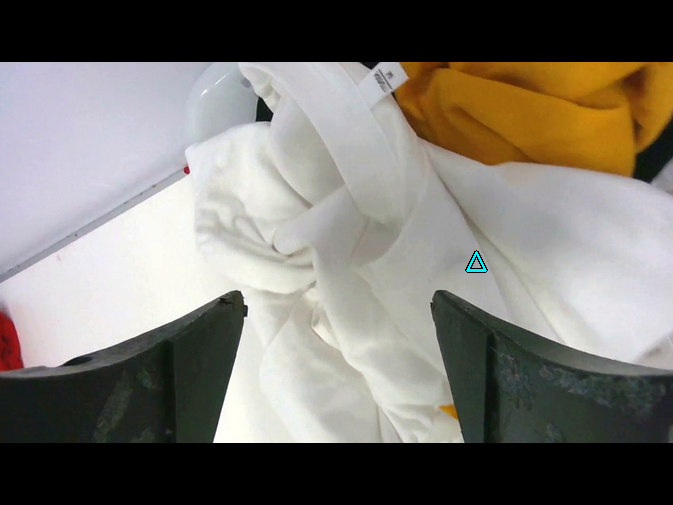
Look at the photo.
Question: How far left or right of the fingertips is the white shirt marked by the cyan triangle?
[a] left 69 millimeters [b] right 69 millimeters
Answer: b

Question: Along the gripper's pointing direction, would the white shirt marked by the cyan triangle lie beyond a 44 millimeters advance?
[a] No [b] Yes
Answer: a

